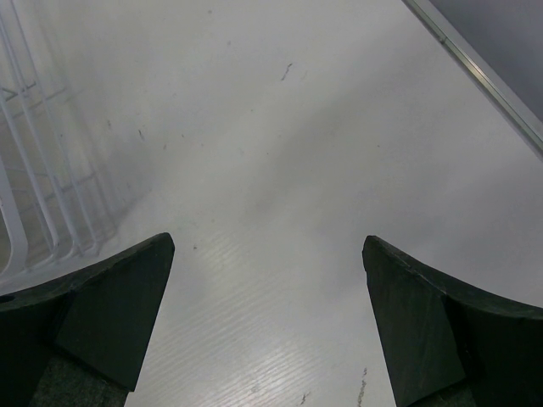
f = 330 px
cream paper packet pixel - No cream paper packet in this image
point <106, 316> observed depth - 3.7 in
point <395, 224> ↔ point <439, 104> distance - 4.3 in
table position in the image - <298, 128>
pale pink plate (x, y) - Can't see any pale pink plate
